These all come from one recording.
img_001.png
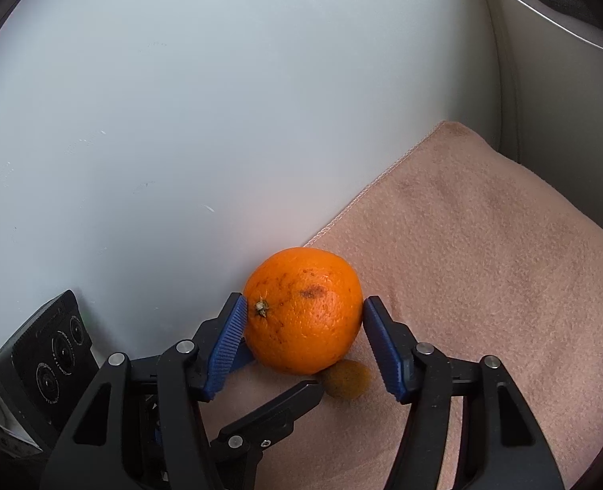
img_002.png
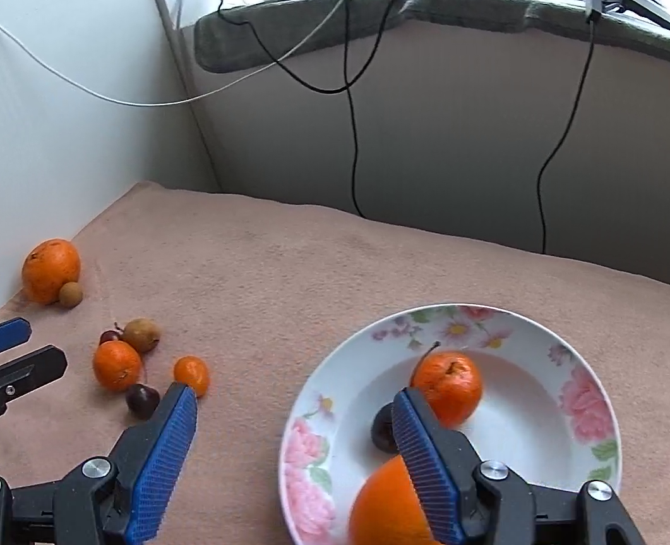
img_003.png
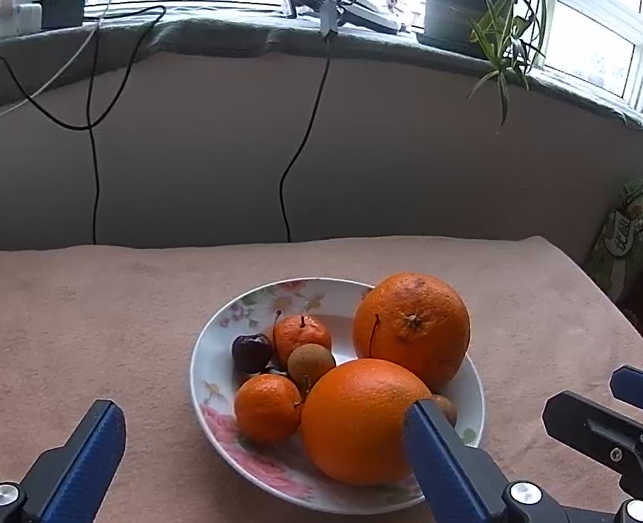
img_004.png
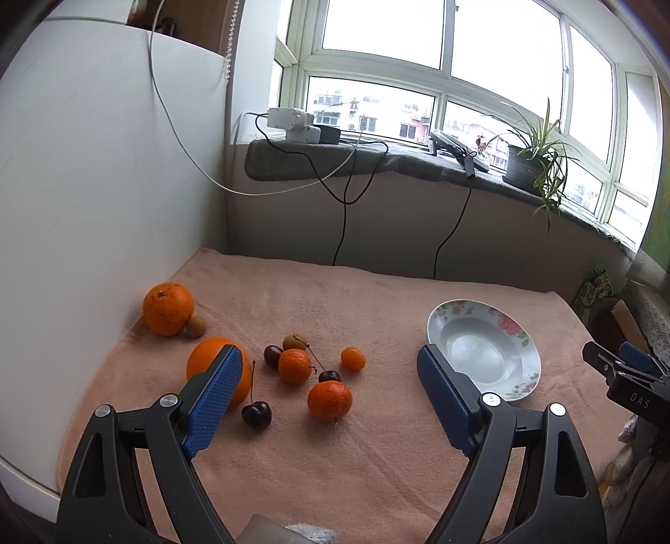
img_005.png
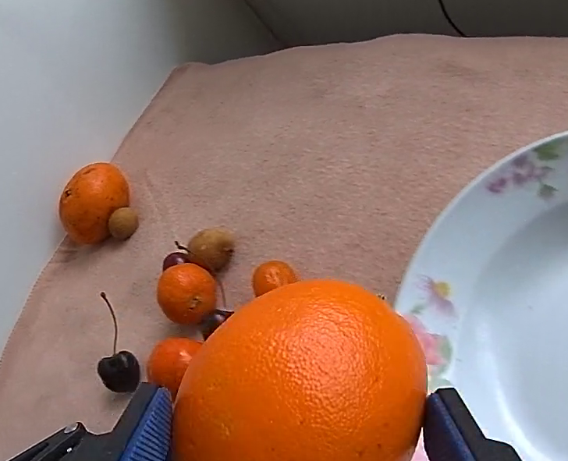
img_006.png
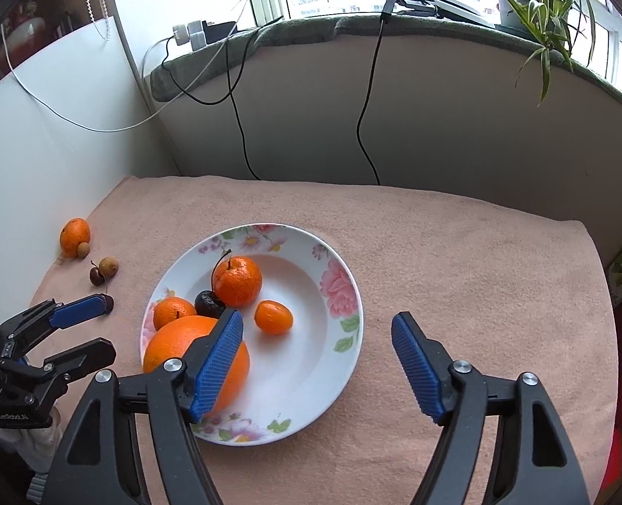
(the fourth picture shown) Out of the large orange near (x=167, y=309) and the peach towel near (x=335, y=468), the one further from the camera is the large orange.
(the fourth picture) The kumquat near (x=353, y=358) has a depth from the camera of 10.6 inches.
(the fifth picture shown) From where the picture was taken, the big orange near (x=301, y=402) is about 3.8 inches away.
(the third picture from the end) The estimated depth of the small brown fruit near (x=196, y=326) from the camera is 11.1 inches.
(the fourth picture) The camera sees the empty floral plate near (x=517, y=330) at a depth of 12.0 inches.
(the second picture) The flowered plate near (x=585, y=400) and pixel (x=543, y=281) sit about 4.7 inches from each other.
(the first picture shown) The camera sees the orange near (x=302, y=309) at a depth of 4.1 inches.
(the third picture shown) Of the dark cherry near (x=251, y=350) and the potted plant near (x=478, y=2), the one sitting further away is the potted plant.
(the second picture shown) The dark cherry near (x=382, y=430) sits 7.6 inches from the camera.
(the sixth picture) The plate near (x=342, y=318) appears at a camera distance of 6.6 inches.
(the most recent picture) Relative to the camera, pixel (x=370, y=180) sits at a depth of 16.5 inches.
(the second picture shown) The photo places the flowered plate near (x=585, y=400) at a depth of 6.8 inches.
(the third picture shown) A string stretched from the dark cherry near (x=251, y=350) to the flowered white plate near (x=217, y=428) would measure 2.2 inches.
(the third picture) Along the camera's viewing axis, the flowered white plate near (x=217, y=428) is 8.1 inches out.
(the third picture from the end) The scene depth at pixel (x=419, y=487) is 6.3 inches.
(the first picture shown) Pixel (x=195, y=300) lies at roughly 5.1 inches from the camera.
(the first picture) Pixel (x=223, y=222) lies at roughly 4.5 inches from the camera.
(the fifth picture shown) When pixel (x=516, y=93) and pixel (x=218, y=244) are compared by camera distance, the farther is pixel (x=218, y=244).
